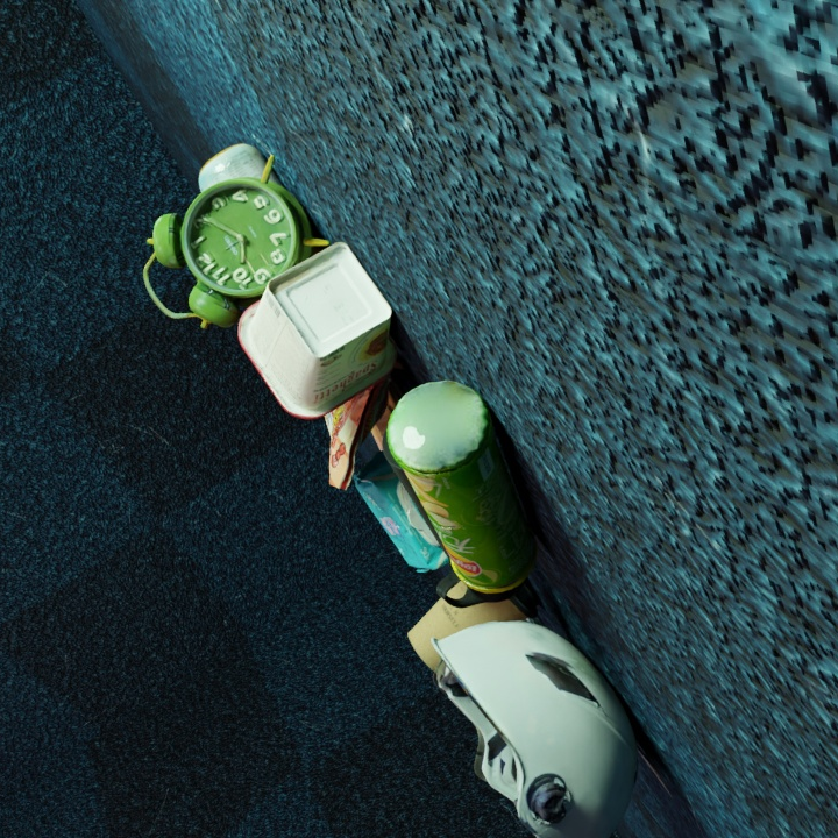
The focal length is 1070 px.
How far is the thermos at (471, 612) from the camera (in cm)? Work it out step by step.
Opposite edges: (413, 650), (530, 586)
Real span across the view ~ 14.5 cm
Span in pixels = sqrt((530 - 413)**2 + (650 - 586)**2) = 133 px
Depth = focal length * real span / span in pixels = 1070 * 14.5 / 133 = 116.7 cm
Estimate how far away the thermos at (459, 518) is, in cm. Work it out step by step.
Opposite edges: (395, 458), (519, 587)
Real span across the view ~ 15.6 cm
Span in pixels = sqrt((519 - 395)**2 + (587 - 458)**2) = 179 px
Depth = focal length * real span / span in pixels = 1070 * 15.6 / 179 = 93.3 cm
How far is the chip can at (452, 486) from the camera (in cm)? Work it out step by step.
Opposite edges: (421, 384), (497, 593)
Real span across the view ~ 16.4 cm
Span in pixels = sqrt((497 - 421)**2 + (593 - 384)**2) = 222 px
Depth = focal length * real span / span in pixels = 1070 * 16.4 / 222 = 79.0 cm
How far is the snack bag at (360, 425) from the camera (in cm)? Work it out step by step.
Opposite edges: (387, 376), (330, 485)
Real span across the view ~ 12.3 cm
Span in pixels = sqrt((387 - 330)**2 + (485 - 376)**2) = 123 px
Depth = focal length * real span / span in pixels = 1070 * 12.3 / 123 = 107.0 cm
